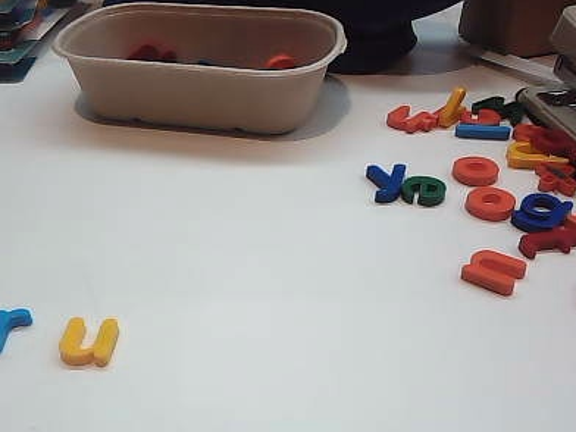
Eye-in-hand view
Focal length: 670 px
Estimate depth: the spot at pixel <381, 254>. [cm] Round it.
roughly 33 cm
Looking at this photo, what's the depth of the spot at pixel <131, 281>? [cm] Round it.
roughly 31 cm
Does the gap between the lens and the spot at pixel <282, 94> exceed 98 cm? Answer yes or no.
no
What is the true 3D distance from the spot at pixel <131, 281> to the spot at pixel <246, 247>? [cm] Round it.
roughly 6 cm
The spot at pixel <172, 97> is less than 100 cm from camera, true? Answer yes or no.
yes
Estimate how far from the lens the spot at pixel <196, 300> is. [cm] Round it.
roughly 30 cm
